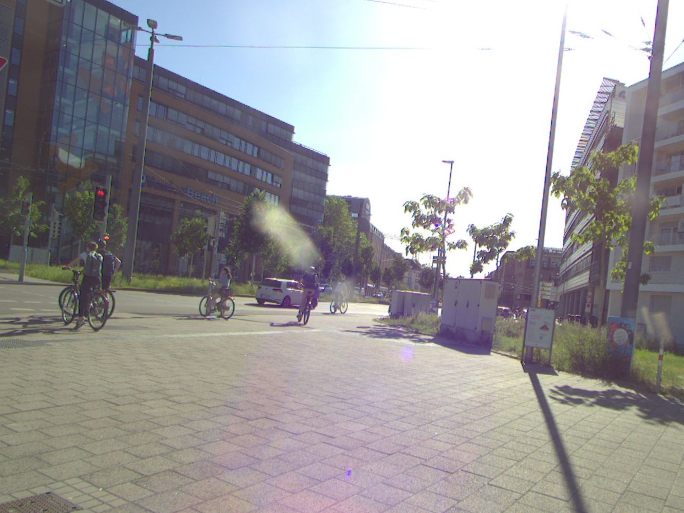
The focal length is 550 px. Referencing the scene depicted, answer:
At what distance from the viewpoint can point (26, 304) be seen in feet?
54.2

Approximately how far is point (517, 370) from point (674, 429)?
4.55m

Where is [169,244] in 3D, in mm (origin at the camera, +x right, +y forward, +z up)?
(-23449, 80089, 1439)

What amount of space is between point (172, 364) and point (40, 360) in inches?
64.4

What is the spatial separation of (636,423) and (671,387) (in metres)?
3.83

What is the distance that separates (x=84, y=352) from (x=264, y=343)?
3.86m

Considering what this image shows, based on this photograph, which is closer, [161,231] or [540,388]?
[540,388]

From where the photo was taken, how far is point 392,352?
12.1 metres

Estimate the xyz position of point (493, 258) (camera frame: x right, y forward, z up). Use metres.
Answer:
(8.50, 30.30, -0.08)

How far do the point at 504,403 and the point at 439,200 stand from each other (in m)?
16.5

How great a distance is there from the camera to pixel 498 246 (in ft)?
105

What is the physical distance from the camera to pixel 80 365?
25.4ft

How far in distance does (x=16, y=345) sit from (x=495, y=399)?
725 cm

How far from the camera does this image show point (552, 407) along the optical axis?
7135 millimetres

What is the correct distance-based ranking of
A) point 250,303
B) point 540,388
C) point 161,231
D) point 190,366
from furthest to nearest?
1. point 161,231
2. point 250,303
3. point 540,388
4. point 190,366

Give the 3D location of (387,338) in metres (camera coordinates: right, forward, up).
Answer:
(1.30, 15.43, -2.23)

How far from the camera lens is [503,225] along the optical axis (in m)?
31.0

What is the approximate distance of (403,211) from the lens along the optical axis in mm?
23859

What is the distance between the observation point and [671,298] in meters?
40.6

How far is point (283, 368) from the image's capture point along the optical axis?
342 inches

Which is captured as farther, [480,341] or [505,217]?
[505,217]

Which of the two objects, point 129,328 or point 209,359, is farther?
point 129,328

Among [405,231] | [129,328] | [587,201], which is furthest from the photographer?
[405,231]
